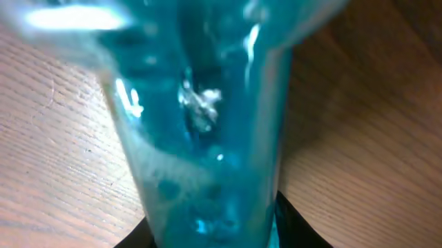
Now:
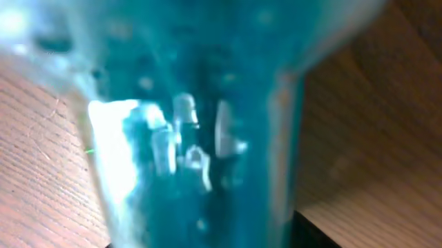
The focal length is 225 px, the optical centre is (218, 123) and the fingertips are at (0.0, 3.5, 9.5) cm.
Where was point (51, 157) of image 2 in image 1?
[56, 141]
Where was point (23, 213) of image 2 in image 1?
[40, 191]
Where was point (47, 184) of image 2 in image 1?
[57, 165]
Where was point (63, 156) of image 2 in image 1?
[67, 139]
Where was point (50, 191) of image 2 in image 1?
[60, 170]
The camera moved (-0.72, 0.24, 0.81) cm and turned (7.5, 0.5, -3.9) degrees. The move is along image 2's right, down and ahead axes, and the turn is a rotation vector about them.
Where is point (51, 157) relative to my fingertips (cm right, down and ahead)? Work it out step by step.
Match in image 1: (56, 141)
Lens distortion: small
Without the rotation = (56, 141) rotated by (-7.5, -0.5, 3.9) degrees = (48, 160)
Shift in x = 48 − 51 = -3 px, too small to triangulate
Depth by eye ≈ 9.7 cm
Right of the camera ≈ -7.4 cm
Down from the camera ≈ 1.5 cm
Offset = (right, down, depth) − fingertips = (-7.4, 1.5, 9.7) − (0.0, 3.5, 9.5) = (-7.4, -2.0, 0.2) cm
If I closed now, would that point be between the fingertips? no
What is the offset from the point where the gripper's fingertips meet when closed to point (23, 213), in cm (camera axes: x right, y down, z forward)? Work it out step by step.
Match in image 1: (40, 191)
Lens distortion: small
Without the rotation = (40, 191) rotated by (-7.5, -0.5, 3.9) degrees = (23, 212)
Shift in y = 212 − 213 = -1 px, too small to triangulate
Depth by eye ≈ 11.5 cm
Right of the camera ≈ -10.1 cm
Down from the camera ≈ 4.7 cm
Offset = (right, down, depth) − fingertips = (-10.1, 4.7, 11.5) − (0.0, 3.5, 9.5) = (-10.1, 1.2, 2.0) cm
If I closed now, would that point be between the fingertips? no
